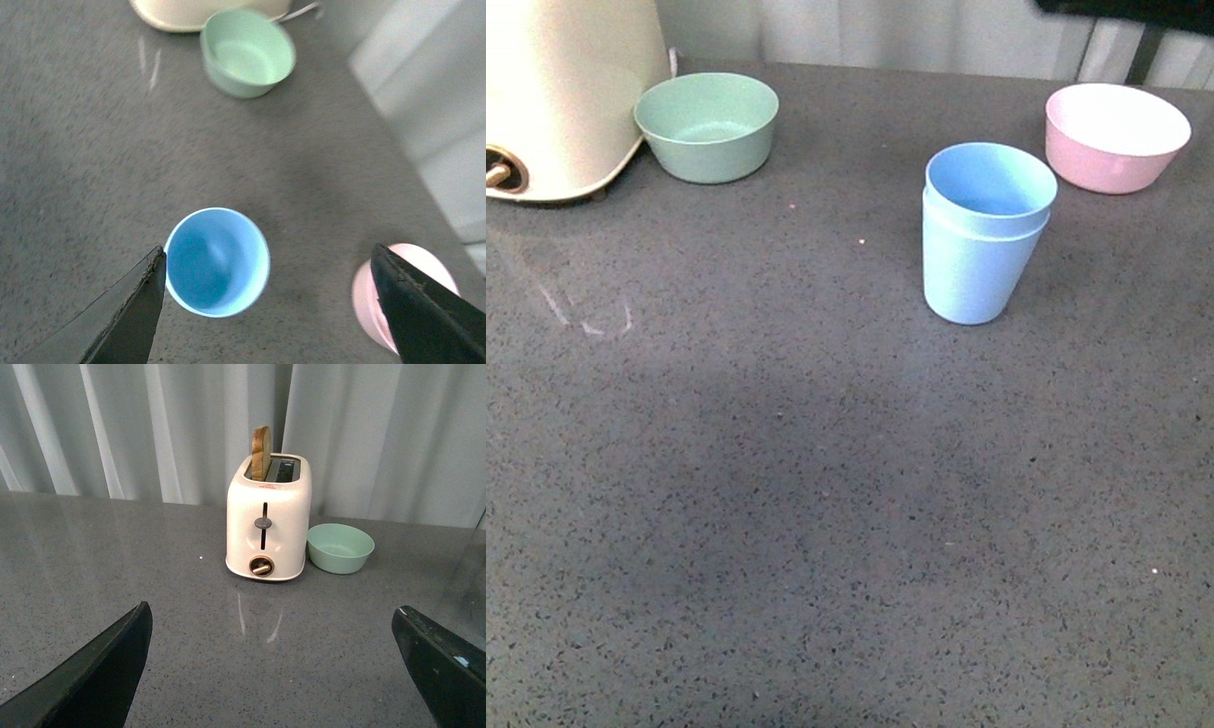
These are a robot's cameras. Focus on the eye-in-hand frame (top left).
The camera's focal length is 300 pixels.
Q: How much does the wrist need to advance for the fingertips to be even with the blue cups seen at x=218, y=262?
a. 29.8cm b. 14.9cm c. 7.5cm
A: b.
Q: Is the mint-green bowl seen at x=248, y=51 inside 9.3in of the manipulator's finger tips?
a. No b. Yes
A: a.
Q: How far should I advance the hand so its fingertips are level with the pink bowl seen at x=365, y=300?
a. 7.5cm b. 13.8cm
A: b.
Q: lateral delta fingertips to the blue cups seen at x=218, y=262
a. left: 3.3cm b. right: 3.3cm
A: a.
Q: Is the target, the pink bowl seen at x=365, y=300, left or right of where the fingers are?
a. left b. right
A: b.
